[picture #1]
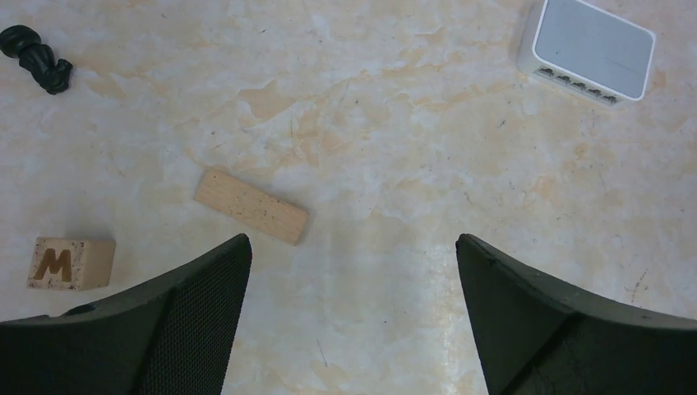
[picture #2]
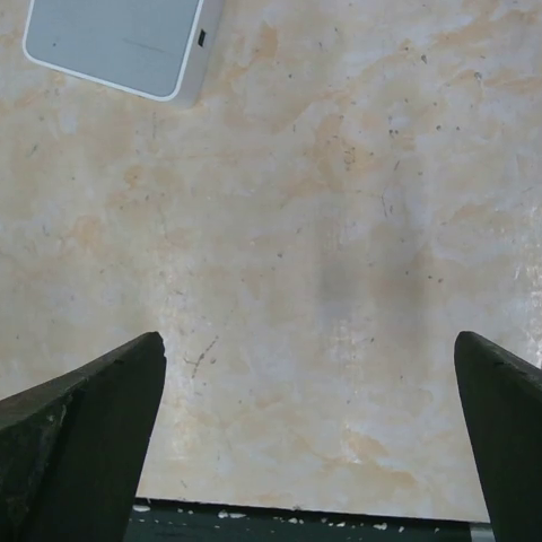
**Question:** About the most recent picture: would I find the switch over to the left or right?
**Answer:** left

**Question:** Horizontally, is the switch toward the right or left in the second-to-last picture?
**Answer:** right

